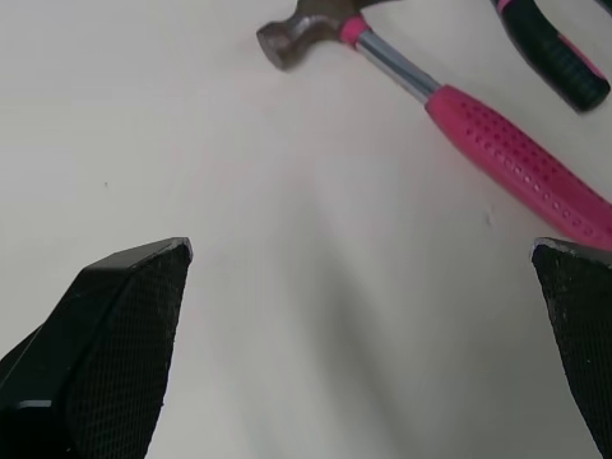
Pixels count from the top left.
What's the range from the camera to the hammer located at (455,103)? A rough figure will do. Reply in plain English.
Around 19 centimetres.
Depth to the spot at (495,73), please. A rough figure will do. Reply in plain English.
Estimated at 20 centimetres.
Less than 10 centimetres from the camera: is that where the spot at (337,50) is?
No.
